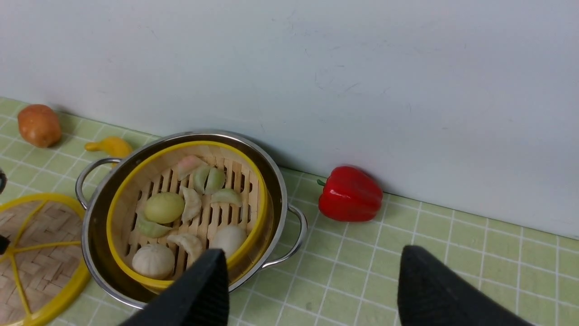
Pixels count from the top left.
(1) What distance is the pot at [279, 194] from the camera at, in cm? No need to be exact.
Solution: 57 cm
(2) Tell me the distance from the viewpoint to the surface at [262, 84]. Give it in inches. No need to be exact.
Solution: 21 in
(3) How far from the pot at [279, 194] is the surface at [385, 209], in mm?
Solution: 171 mm
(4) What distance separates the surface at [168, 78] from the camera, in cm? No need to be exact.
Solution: 59 cm
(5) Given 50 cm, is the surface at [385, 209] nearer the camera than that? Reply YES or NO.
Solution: NO
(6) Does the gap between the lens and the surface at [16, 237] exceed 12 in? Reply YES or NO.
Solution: YES
